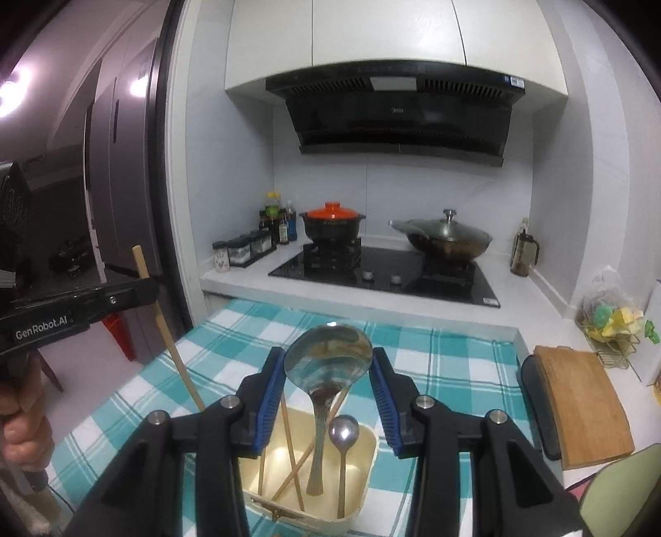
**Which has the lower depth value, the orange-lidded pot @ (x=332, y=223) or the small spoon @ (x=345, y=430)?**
The small spoon.

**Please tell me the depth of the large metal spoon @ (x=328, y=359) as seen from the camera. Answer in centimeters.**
Roughly 10.3 centimeters.

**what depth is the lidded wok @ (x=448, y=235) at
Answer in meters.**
Roughly 0.692 meters.

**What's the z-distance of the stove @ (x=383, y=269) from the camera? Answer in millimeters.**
Roughly 873 millimeters.

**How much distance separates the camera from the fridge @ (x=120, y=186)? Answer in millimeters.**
Roughly 788 millimeters.

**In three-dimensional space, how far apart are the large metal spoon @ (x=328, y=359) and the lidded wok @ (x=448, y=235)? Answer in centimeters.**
Roughly 71.6 centimeters.

